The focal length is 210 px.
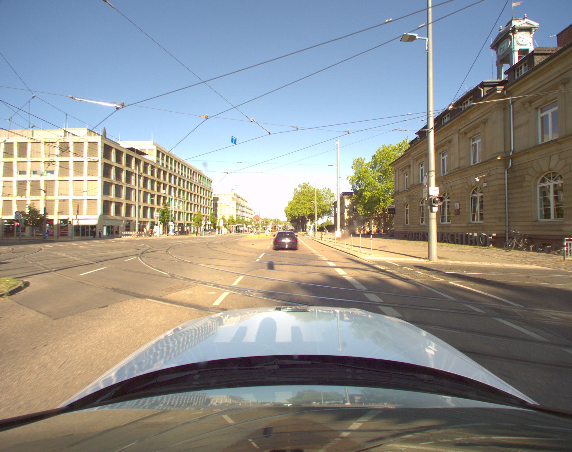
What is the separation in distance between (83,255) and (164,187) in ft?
185

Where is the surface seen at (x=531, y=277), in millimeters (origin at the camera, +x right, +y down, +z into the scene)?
(7134, 1550, 6321)

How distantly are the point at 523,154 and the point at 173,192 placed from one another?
244 ft

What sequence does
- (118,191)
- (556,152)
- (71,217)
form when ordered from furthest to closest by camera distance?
(118,191) → (71,217) → (556,152)

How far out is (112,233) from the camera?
52.2m

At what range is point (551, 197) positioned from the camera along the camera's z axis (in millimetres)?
14494

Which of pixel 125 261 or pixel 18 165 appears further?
pixel 18 165

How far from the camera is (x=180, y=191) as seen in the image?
71345 millimetres

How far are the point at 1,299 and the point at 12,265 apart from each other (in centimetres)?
778

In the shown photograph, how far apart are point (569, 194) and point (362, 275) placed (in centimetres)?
1293

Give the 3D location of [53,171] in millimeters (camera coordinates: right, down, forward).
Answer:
(-46500, -10354, 41993)

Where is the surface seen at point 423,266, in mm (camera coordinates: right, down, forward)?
(5160, 1603, 8271)

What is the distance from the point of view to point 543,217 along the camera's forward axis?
1265 centimetres

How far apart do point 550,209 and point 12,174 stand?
75848 millimetres

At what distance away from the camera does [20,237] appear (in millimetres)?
41777

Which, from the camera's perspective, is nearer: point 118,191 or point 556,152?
point 556,152

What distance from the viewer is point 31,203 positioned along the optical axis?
1644 inches

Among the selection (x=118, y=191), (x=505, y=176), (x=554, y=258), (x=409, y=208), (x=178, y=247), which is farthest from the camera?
(x=118, y=191)

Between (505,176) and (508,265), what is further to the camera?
(505,176)

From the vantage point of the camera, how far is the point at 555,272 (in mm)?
6907

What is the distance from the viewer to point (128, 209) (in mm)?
49143

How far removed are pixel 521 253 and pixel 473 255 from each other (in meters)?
2.87

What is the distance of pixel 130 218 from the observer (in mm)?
49283
